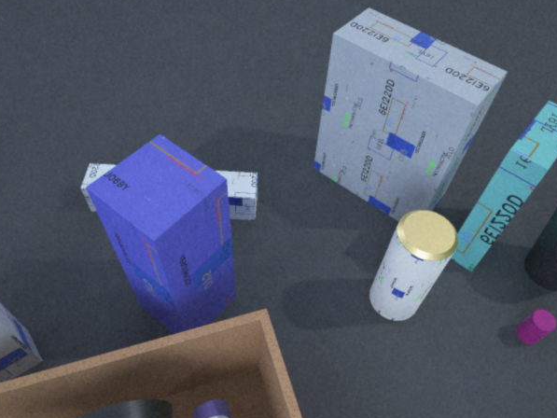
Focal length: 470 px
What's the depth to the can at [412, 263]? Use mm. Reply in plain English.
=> The camera depth at the can at [412, 263] is 405 mm.
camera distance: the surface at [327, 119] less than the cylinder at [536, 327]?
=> no
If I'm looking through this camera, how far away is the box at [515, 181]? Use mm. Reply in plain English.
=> The camera is separated from the box at [515, 181] by 424 mm.
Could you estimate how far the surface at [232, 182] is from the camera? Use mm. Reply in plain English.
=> The surface at [232, 182] lies at roughly 546 mm from the camera.
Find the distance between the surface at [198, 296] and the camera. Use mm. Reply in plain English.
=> The surface at [198, 296] appears at a camera distance of 425 mm.
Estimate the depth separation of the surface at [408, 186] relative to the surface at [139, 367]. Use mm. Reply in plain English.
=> Behind the surface at [139, 367], at a greater camera distance, sits the surface at [408, 186], by 160 mm.
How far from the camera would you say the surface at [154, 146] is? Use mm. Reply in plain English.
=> As far as I can tell, the surface at [154, 146] is 367 mm from the camera.
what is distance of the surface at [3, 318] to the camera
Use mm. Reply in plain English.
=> The z-distance from the camera to the surface at [3, 318] is 402 mm.
